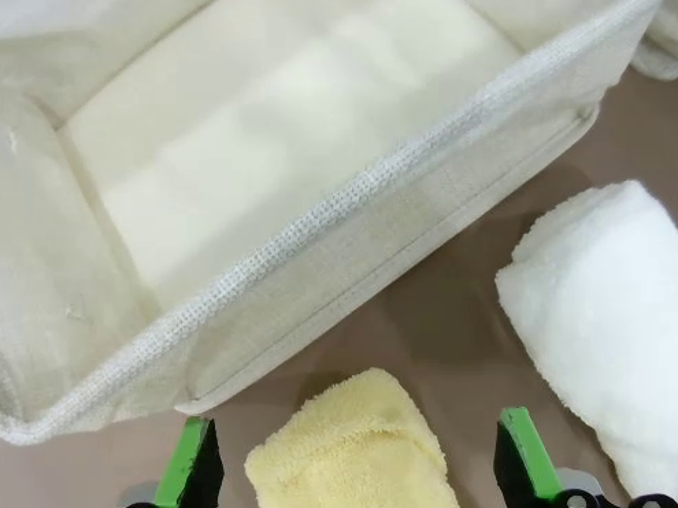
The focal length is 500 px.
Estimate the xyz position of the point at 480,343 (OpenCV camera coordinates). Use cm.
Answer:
(6.8, 4.2, 22.9)

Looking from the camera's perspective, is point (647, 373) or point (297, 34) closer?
point (647, 373)

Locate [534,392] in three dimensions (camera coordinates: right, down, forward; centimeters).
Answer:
(9.5, 6.6, 22.1)

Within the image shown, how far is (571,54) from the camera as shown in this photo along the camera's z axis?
11.3cm

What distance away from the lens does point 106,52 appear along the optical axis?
0.827 ft

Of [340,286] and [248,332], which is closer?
[248,332]

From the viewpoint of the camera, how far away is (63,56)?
233mm

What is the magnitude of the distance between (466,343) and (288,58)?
18.0cm

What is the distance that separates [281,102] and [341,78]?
35 mm

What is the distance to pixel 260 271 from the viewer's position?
11.6 cm

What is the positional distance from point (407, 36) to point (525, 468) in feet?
0.754

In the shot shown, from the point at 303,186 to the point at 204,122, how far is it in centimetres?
7.1

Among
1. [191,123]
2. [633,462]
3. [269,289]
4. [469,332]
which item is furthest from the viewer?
[191,123]

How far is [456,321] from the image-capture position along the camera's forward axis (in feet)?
0.764

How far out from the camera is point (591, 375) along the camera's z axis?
16.5 cm

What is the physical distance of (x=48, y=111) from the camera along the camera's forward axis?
26.1 cm

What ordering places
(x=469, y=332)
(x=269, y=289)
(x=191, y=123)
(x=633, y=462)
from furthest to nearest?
1. (x=191, y=123)
2. (x=469, y=332)
3. (x=633, y=462)
4. (x=269, y=289)

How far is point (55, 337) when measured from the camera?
17.0 cm

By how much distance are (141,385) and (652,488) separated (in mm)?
192

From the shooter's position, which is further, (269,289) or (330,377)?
(330,377)

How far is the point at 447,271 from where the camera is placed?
0.237 metres

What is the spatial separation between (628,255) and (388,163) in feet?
0.341

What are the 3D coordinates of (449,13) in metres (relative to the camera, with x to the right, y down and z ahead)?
(0.062, -0.138, 0.256)
